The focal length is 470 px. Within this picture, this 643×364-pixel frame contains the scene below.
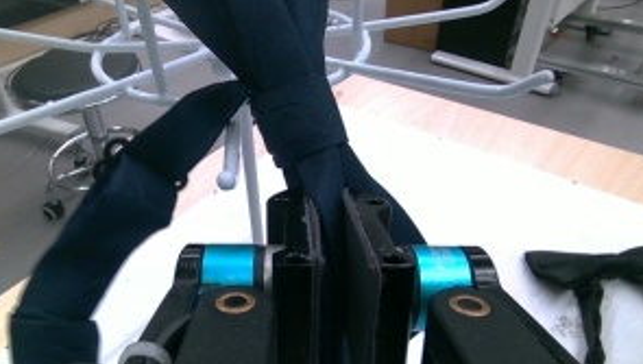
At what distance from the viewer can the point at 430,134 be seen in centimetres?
53.5

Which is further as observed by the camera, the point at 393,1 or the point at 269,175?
the point at 393,1

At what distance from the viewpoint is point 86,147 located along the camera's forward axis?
152.2 cm

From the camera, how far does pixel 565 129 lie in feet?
5.60

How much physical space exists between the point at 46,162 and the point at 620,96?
82.67 inches

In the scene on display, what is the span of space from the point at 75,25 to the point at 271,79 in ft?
8.91

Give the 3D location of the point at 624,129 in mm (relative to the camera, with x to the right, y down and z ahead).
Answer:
(1031, -176, 1722)

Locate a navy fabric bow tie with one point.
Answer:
(297,131)

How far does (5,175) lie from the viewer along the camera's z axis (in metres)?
1.50

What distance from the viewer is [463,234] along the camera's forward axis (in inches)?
15.18

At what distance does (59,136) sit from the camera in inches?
64.01

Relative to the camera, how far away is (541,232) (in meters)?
0.39

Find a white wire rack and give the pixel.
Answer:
(175, 62)

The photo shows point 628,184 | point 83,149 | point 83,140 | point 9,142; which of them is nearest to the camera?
point 628,184

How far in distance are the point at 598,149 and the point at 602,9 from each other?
8.126ft

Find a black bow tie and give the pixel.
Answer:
(628, 271)

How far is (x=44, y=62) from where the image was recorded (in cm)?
116.6

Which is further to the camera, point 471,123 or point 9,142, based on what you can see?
point 9,142

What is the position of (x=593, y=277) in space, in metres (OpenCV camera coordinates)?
(0.184, 0.066, 0.334)

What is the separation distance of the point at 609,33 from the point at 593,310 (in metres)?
2.39
